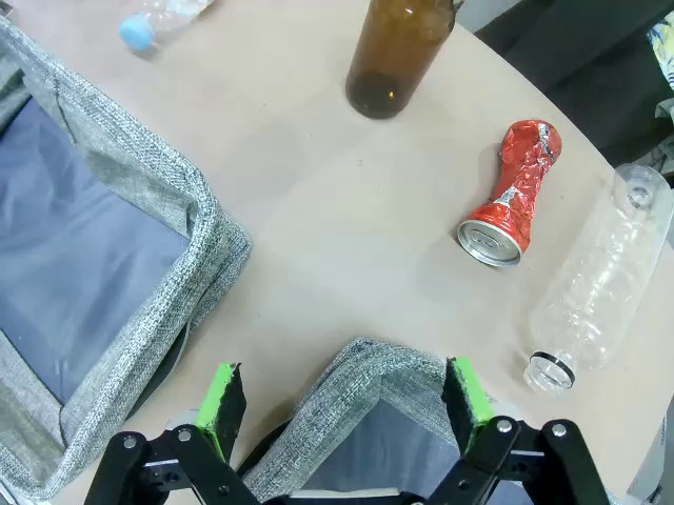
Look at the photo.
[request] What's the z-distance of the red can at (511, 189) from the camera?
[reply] 25.9 cm
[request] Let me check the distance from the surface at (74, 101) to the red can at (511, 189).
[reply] 29.2 cm
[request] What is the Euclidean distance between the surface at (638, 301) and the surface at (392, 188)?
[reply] 30.1 cm
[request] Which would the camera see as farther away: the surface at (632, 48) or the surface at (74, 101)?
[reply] The surface at (632, 48)
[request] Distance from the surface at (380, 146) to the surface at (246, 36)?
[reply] 15.8 cm
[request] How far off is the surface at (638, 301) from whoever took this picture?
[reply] 31.7 cm
